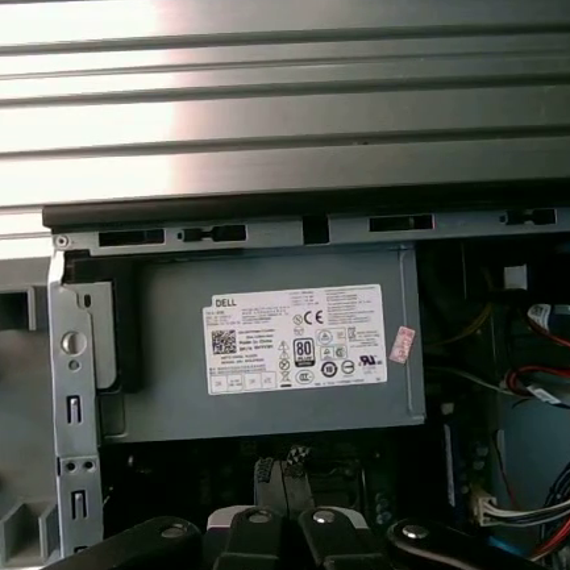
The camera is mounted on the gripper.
Edge to edge, the white fine-print sticker located at column 319, row 337 spans 4.2 cm.
In the real world, the longest dimension of the white fine-print sticker located at column 319, row 337 is about 7.6 cm.
